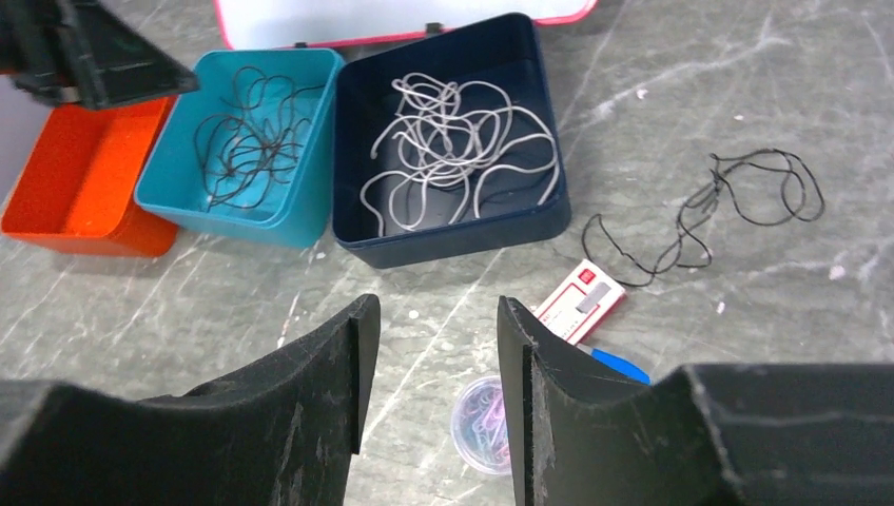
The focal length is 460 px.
the navy tray seen at 488,52 horizontal offset from tool tip ... right by 3.5 cm
the navy tray seen at 488,52 distance from viewpoint ... 41.3 cm
